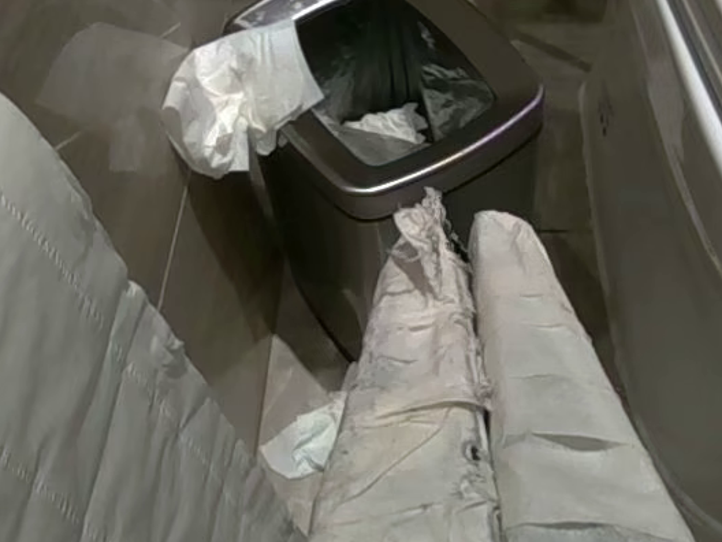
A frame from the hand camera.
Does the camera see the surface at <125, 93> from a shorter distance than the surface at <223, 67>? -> Yep
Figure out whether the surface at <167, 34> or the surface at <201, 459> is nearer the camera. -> surface at <201, 459>
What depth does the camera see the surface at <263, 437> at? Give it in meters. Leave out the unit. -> 0.812
